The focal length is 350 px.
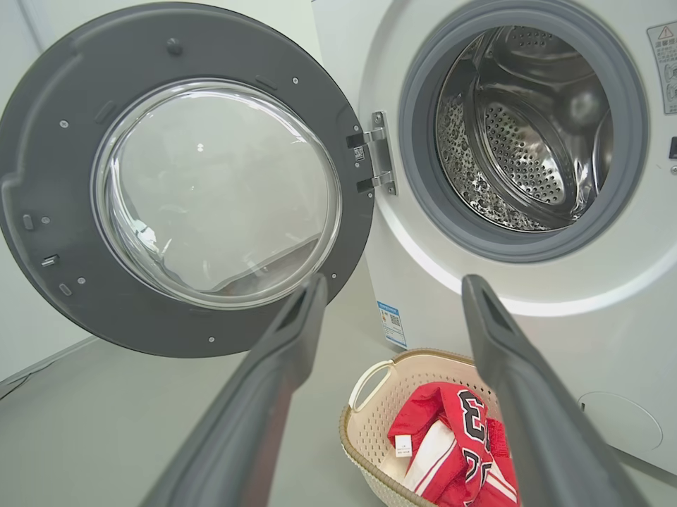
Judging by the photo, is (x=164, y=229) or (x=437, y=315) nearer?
(x=164, y=229)

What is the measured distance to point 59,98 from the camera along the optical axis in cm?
38.7

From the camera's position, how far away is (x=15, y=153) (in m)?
0.38

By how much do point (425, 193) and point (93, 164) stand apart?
1.401 feet

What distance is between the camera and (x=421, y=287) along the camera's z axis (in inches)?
25.06

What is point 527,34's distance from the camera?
390mm

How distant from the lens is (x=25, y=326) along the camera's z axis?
3.579 feet

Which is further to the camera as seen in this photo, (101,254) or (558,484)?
(101,254)

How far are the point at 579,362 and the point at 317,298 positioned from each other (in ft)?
1.70

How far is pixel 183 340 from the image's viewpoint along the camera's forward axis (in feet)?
1.60

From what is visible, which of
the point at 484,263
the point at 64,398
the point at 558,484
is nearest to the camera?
the point at 558,484

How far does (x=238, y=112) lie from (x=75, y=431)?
94.5 centimetres

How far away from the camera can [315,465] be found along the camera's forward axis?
639mm

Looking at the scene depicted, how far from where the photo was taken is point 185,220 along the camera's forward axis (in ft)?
1.52

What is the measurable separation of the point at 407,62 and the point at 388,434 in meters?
0.57

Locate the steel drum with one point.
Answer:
[522, 133]

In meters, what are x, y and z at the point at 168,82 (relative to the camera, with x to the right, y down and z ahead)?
(-0.193, -0.196, 0.429)

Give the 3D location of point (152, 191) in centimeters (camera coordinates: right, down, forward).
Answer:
(-22.1, -7.2, 44.3)
